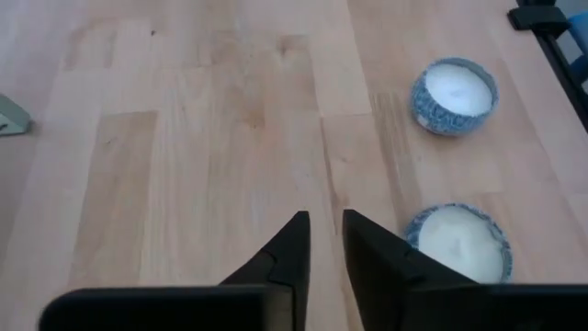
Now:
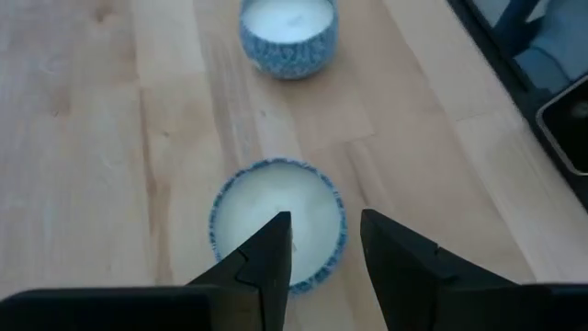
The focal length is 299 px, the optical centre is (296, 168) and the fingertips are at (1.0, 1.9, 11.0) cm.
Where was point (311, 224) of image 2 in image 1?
[476, 258]
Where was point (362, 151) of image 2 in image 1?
[495, 203]
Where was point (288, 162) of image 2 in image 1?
[459, 206]
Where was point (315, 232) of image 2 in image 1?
[481, 262]
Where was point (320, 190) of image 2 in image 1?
[483, 231]
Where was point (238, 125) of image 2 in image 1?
[400, 164]
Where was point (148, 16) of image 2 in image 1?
[322, 57]
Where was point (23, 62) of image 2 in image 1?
[223, 78]
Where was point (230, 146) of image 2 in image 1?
[394, 180]
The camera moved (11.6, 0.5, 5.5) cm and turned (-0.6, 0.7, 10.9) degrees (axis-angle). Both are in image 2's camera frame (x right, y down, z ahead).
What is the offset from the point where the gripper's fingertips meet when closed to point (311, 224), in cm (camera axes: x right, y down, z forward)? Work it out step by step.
Same point in image 1: (476, 258)
Lens distortion: small
Without the rotation = (476, 258) rotated by (0.6, -0.7, -10.9) degrees = (484, 219)
Shift in x = 484 − 311 = 173 px
Pixels from centre = 484 − 296 = 188 px
Depth = (focal length × move right − pixels from centre × move ahead) / shift = (299 × 11.6 − 188 × 5.5) / 173 = (3468.4 − 1034) / 173 = 2434.4 / 173 = 14.1 cm
Right of the camera = (x − centre x) × depth / focal length = (311 − 296) × 14.1 / 299 = 0.7 cm
Down from the camera = (y − centre y) × depth / focal length = (224 − 168) × 14.1 / 299 = 2.6 cm
Offset = (right, down, depth) − fingertips = (0.7, 2.6, 14.1) − (1.0, 1.9, 11.0) = (-0.3, 0.7, 3.1) cm
Between the fingers? no
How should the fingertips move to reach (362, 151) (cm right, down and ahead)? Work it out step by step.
Same point in image 1: (495, 203)
Lens distortion: small
Without the rotation = (495, 203) rotated by (0.6, -0.7, -10.9) degrees = (492, 162)
Shift in x = 492 − 362 = 130 px
Pixels from centre = 492 − 296 = 196 px
Depth = (focal length × move right − pixels from centre × move ahead) / shift = (299 × 11.6 − 196 × 5.5) / 130 = (3468.4 − 1078) / 130 = 2390.4 / 130 = 18.4 cm
Right of the camera = (x − centre x) × depth / focal length = (362 − 296) × 18.4 / 299 = 4.1 cm
Down from the camera = (y − centre y) × depth / focal length = (151 − 168) × 18.4 / 299 = -1.0 cm
Offset = (right, down, depth) − fingertips = (4.1, -1.0, 18.4) − (1.0, 1.9, 11.0) = (3.1, -2.9, 7.4) cm
Between the fingers? no
